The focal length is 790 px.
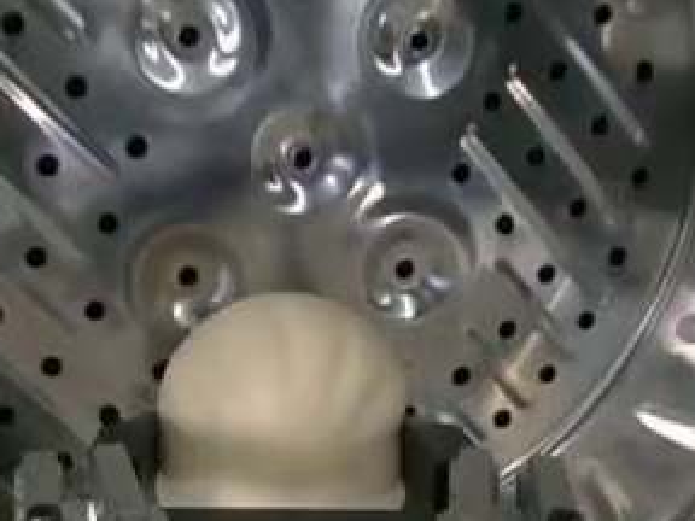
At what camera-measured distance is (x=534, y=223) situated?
27.6 cm

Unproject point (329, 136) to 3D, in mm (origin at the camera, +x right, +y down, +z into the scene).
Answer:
(-6, -39, 246)

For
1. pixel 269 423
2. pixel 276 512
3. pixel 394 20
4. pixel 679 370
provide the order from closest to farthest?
pixel 276 512, pixel 269 423, pixel 394 20, pixel 679 370

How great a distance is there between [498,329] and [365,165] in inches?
2.99

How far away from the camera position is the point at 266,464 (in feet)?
0.706

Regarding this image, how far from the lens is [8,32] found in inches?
8.35

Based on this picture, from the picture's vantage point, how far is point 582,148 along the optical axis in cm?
27.6

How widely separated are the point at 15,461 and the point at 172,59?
132 mm

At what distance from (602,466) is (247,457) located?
0.118 metres

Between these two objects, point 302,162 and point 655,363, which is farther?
point 655,363

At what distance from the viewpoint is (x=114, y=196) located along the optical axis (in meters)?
0.231

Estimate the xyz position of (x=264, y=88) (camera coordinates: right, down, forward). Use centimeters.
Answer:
(-2.6, -5.2, 23.7)

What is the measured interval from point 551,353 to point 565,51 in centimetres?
10.3

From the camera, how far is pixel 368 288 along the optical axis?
0.860ft

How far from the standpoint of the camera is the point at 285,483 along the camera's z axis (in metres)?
0.216

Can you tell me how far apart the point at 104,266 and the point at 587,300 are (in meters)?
0.166

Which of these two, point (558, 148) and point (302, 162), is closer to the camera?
point (302, 162)

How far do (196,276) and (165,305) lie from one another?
0.044ft

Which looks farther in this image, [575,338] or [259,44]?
[575,338]

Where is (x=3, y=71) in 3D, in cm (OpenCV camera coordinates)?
(-9.8, -5.4, 21.4)

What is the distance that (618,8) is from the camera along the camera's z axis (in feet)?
0.882

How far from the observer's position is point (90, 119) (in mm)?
224

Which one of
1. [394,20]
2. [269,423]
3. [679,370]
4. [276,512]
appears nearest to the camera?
[276,512]
